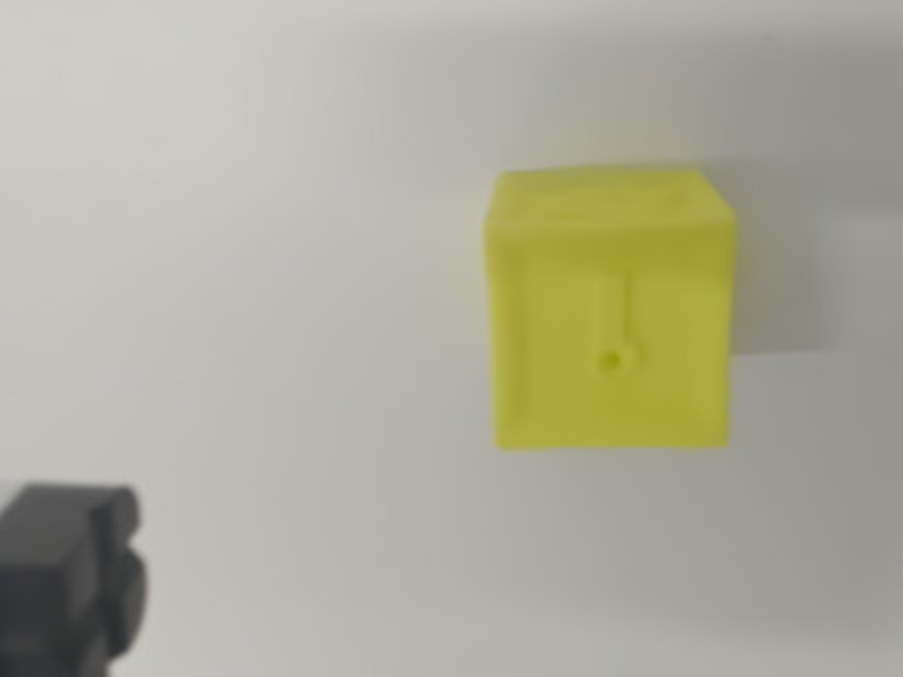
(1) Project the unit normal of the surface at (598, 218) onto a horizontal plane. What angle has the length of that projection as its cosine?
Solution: About 5°.
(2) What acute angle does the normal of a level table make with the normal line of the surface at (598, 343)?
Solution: About 4°.
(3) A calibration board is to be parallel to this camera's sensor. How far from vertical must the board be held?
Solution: About 68°.
